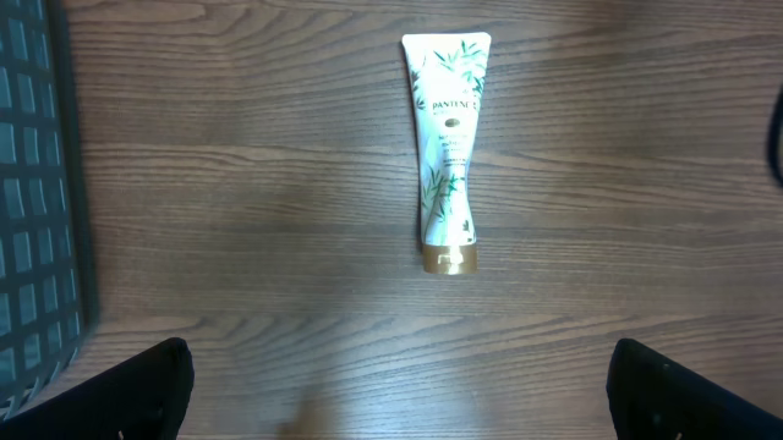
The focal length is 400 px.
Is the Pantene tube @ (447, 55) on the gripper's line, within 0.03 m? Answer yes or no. No.
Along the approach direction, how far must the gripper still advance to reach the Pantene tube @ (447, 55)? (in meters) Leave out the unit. 0.302
